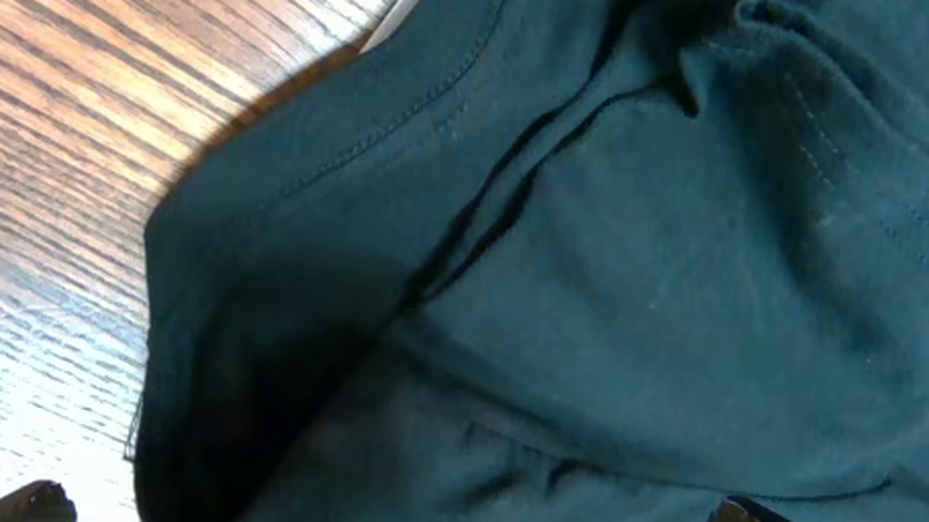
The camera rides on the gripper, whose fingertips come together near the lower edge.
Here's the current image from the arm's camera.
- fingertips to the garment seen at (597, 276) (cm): 12
